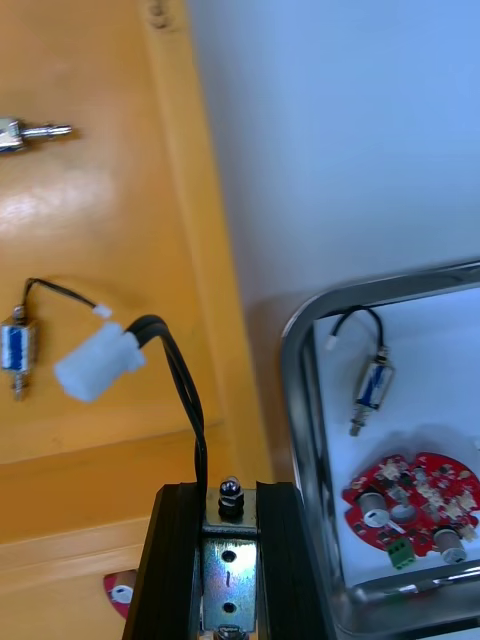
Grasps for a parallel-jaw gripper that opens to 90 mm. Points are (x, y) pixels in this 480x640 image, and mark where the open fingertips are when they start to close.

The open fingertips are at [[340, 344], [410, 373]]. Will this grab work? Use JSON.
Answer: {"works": true}

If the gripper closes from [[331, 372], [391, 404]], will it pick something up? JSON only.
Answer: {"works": true}

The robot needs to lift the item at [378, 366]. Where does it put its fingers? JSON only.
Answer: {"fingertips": [[337, 377], [390, 395]]}

